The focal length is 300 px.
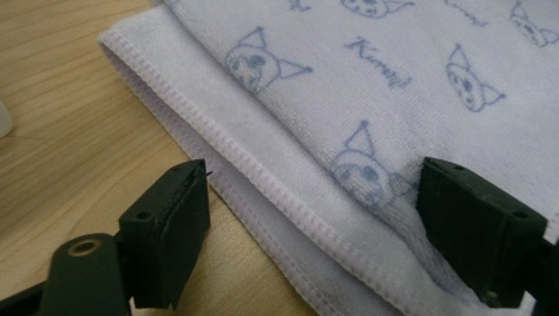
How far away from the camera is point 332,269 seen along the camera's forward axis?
83 millimetres

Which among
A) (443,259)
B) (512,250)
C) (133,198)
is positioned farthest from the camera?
(133,198)

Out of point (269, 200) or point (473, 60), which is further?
point (473, 60)

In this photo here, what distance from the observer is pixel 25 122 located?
4.40 inches

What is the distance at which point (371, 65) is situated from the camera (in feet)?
0.321

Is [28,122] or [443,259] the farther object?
[28,122]

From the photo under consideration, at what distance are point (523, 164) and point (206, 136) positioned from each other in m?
0.102

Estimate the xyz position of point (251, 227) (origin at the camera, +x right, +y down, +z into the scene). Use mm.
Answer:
(-10, 24, 102)

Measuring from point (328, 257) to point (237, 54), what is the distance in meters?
0.074

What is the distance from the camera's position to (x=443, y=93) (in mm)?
98

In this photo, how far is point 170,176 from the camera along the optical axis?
0.080m

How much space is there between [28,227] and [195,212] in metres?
0.061

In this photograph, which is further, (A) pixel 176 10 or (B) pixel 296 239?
(A) pixel 176 10

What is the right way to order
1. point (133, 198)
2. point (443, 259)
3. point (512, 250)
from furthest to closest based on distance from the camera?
point (133, 198)
point (443, 259)
point (512, 250)

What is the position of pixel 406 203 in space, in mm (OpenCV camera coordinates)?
(36, 13, 85)

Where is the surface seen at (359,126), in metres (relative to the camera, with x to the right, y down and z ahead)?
(0.023, -0.009, 0.087)

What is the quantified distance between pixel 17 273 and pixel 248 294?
7.0 cm

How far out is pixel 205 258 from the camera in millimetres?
98

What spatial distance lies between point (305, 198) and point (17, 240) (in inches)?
3.60

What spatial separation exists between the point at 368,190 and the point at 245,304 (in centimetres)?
5.2

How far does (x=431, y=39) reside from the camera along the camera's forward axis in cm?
11.0

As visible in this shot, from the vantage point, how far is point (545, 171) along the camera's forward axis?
3.68 inches

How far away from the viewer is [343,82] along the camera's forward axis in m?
0.105
